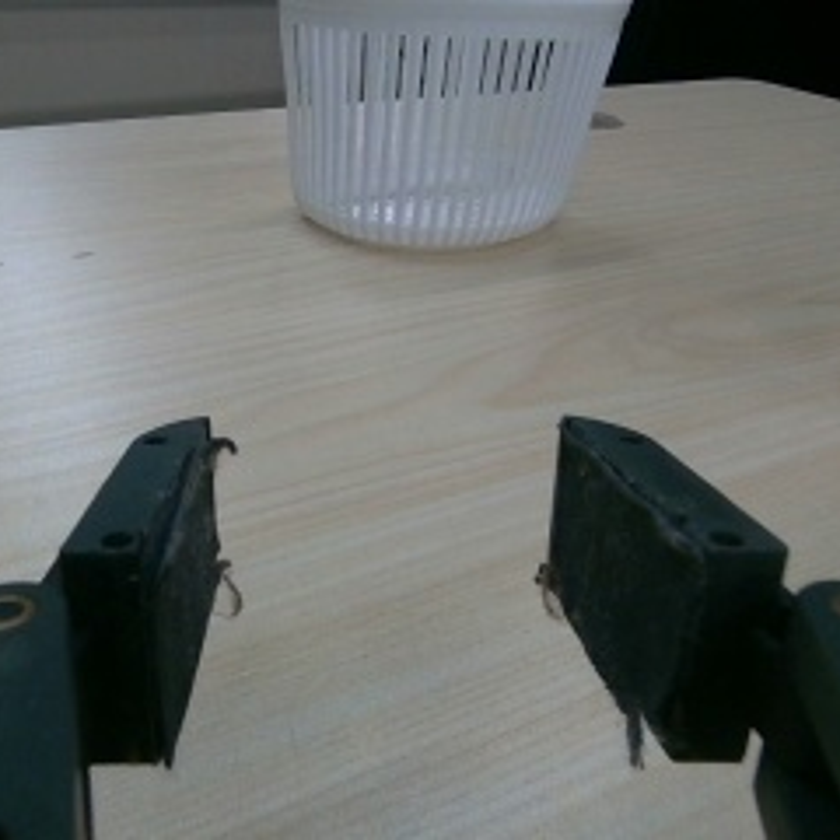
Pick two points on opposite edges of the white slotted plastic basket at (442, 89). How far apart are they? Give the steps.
Actual span: about 12.1 cm
Opposite edges: (288, 124), (586, 124)
Span in pixels = 586 - 288 = 298 px
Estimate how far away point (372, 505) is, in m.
0.193
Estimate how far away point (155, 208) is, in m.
0.352
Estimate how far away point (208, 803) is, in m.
0.130
